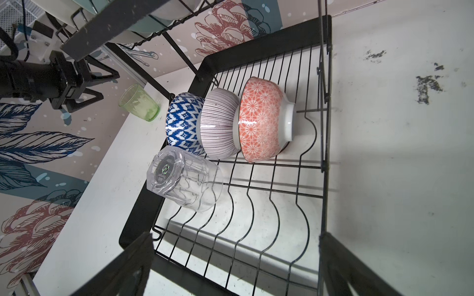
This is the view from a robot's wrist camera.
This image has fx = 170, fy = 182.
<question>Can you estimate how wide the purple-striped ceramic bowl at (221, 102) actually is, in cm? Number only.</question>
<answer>4.6</answer>
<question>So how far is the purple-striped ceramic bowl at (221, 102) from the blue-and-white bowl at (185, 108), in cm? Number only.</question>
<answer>6.9</answer>
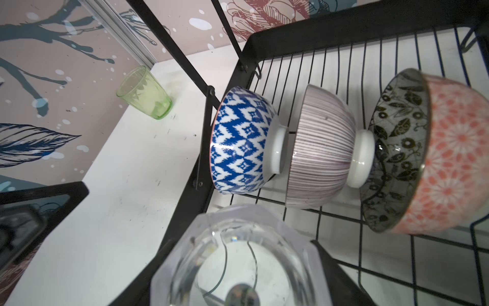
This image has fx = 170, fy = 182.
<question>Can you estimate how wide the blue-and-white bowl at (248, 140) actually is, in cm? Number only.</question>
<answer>7.3</answer>
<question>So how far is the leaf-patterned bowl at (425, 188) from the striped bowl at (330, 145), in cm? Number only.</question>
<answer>5.1</answer>
